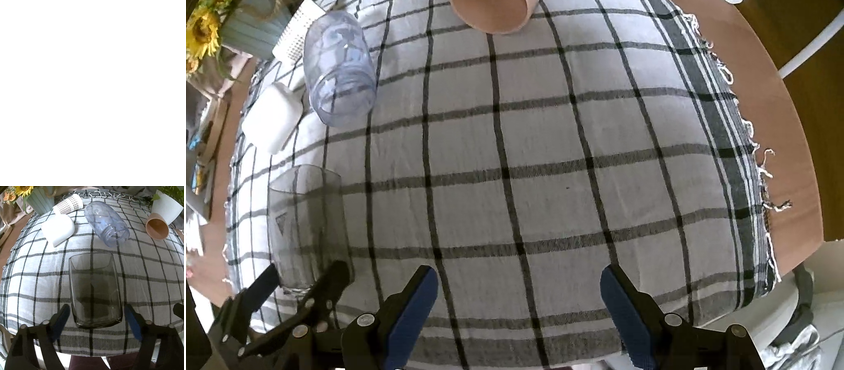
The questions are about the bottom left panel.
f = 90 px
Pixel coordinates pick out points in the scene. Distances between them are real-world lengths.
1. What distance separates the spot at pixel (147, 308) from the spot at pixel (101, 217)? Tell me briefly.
About 19.8 centimeters apart.
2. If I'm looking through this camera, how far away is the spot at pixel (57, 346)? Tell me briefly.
Close to 11.6 centimeters.
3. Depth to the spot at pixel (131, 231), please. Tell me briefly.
20.4 centimeters.
